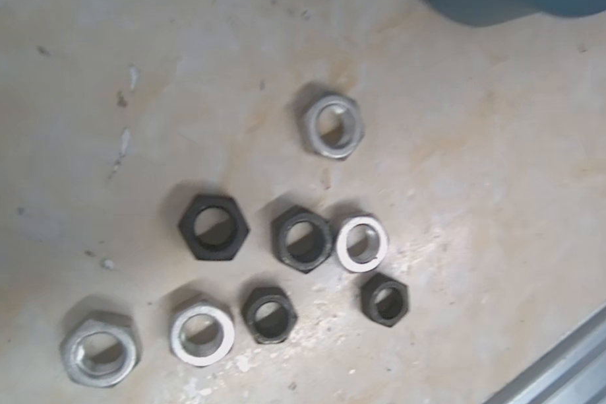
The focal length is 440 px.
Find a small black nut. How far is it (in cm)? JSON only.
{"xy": [382, 288], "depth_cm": 19.9}
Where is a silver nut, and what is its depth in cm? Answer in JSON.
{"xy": [334, 107], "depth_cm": 18.2}
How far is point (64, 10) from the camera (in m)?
0.15
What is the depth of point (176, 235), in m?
0.17
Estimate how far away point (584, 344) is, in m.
0.27
